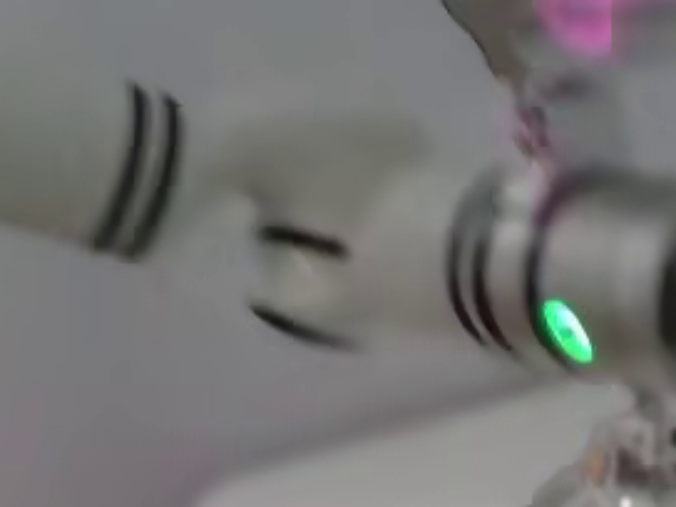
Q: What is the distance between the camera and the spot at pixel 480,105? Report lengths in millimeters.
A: 759
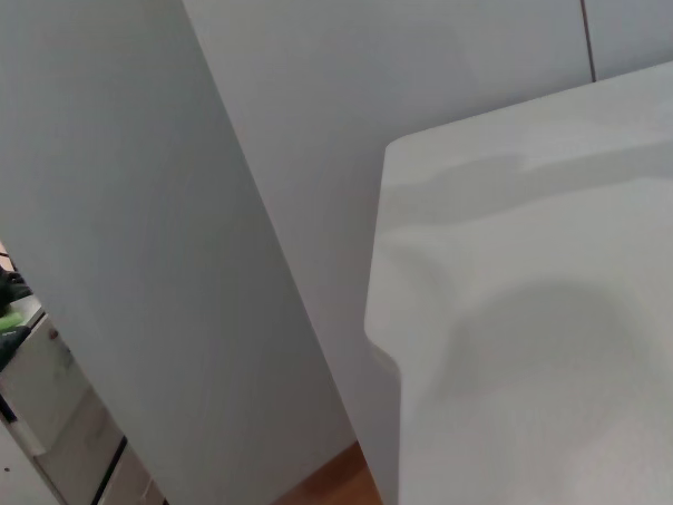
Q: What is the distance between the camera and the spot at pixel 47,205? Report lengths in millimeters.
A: 878
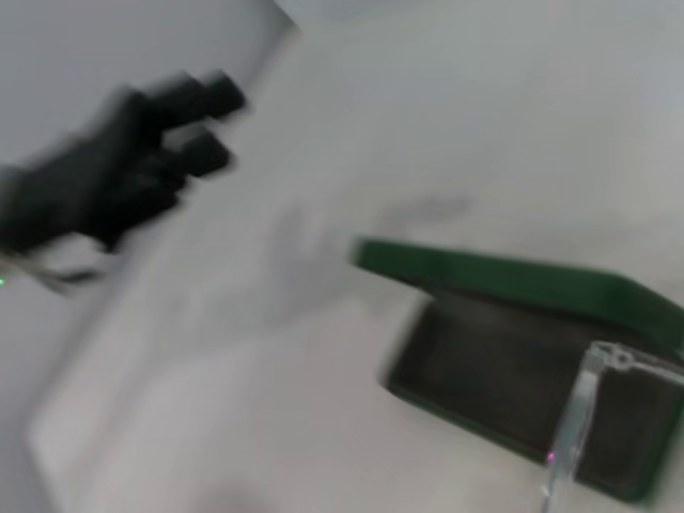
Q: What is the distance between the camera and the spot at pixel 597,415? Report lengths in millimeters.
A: 281
